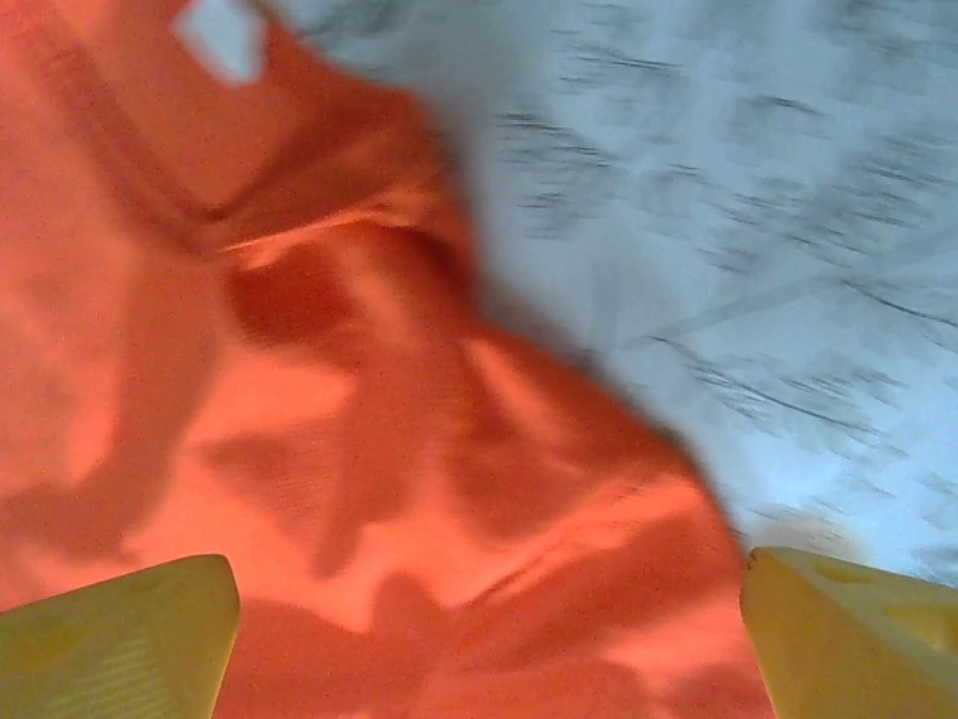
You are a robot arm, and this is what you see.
(1) As a diptych made by cutting this image in two, which panel omits the part of the fabric at (255, 370), right or left?
Solution: right
(2) Say someone nudges the white tag at (225, 30) straight toward the middle of the picture. Would it slide left or right?
Solution: right
